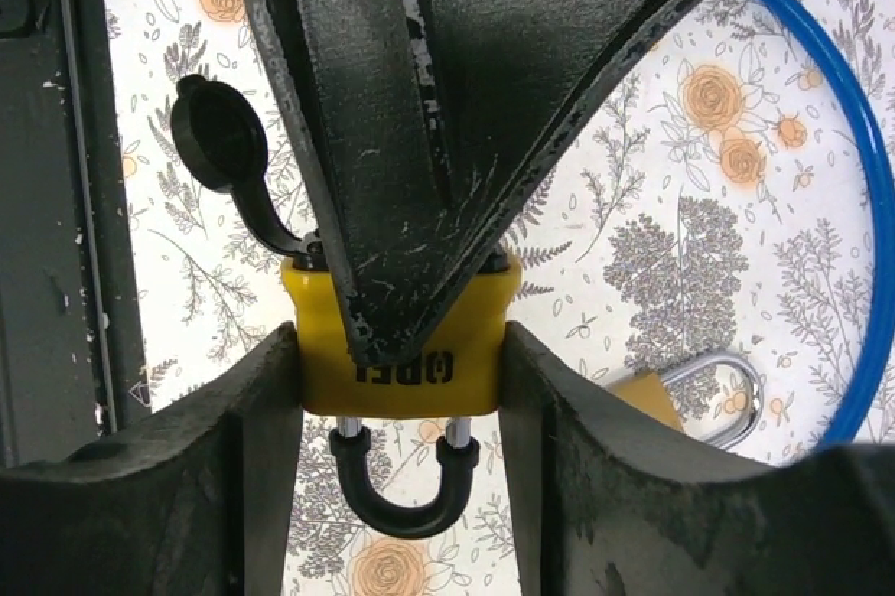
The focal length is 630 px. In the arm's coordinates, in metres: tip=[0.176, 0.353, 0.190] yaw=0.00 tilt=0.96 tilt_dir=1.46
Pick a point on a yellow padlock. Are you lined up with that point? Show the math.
Yellow padlock: at (442, 386)
Going straight down, the gripper lands at: (401, 333)
Offset right in the image: about 0.006 m
Offset up in the image: about -0.010 m
Image right, in the arm's axes = (cos(yaw), sin(yaw)) = (cos(0.00), sin(0.00)) = (1.000, 0.000)
Image up, in the arm's axes = (-sin(yaw), cos(yaw)) = (0.000, 1.000)
Move = offset right * image right + offset up * image up = 0.006 * (1.000, 0.000) + (-0.010) * (0.000, 1.000) = (0.006, -0.010) m
Target = tip + move = (0.176, 0.353) + (0.006, -0.010) = (0.182, 0.343) m
Length of the move = sqrt(0.006^2 + (-0.010)^2) = 0.012 m
Lined up (within 0.02 m)? 0.012 < 0.02, so yes
